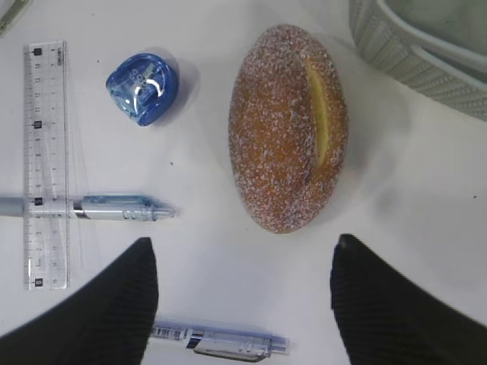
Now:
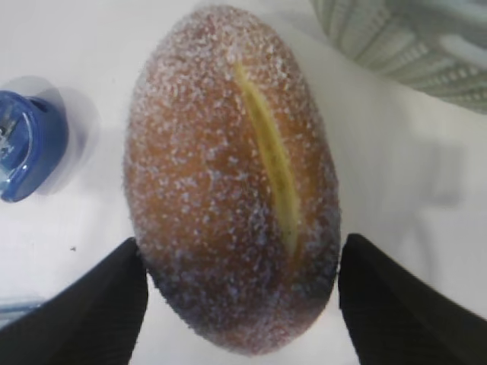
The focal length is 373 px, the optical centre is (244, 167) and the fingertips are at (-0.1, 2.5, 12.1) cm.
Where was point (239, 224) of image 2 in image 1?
[300, 141]
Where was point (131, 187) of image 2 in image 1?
[242, 114]
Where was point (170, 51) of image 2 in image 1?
[270, 45]
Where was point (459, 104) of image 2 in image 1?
[423, 93]
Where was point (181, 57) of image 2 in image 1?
[278, 49]
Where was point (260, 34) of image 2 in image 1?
[318, 46]
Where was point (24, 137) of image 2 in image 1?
[158, 84]
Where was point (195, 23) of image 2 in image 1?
[280, 32]
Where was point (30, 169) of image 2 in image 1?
[158, 106]
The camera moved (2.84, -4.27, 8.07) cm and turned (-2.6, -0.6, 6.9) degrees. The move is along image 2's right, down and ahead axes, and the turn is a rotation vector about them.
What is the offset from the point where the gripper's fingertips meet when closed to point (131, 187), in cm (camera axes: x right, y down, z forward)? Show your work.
Same point in image 1: (242, 114)
Lens distortion: small
With the camera's turn undone = (242, 114) rotated by (2.6, 0.6, -6.9) degrees = (238, 97)
Parallax in x = 238 - 131 = 107 px
Pixels from centre = 238 - 244 = -6 px
Depth = (focal length * move right - pixels from centre * move ahead) / parallax = (373 * 2.84 - (-6) * 8.07) / 107 = (1059.32 - (-48.42)) / 107 = 1107.74 / 107 = 10.4 cm
Right of the camera = (x - centre x) * depth / focal length = (131 - 244) * 10.4 / 373 = -3.2 cm
Down from the camera = (y - centre y) * depth / focal length = (187 - 167) * 10.4 / 373 = 0.6 cm
Offset = (right, down, depth) - fingertips = (-3.2, 0.6, 10.4) - (-0.1, 2.5, 12.1) = (-3.1, -1.9, -1.7) cm
Between the fingers? no
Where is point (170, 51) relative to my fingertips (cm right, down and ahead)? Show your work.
Same point in image 1: (270, 45)
Lens distortion: small
With the camera's turn undone = (270, 45) rotated by (2.6, 0.6, -6.9) degrees = (258, 23)
Parallax in x = 258 - 170 = 88 px
Pixels from centre = 258 - 244 = 14 px
Depth = (focal length * move right - pixels from centre * move ahead) / parallax = (373 * 2.84 - 14 * 8.07) / 88 = (1059.32 - 112.98) / 88 = 946.34 / 88 = 10.8 cm
Right of the camera = (x - centre x) * depth / focal length = (170 - 244) * 10.8 / 373 = -2.1 cm
Down from the camera = (y - centre y) * depth / focal length = (51 - 167) * 10.8 / 373 = -3.4 cm
Offset = (right, down, depth) - fingertips = (-2.1, -3.4, 10.8) - (-0.1, 2.5, 12.1) = (-2.0, -5.9, -1.3) cm
Between the fingers? no
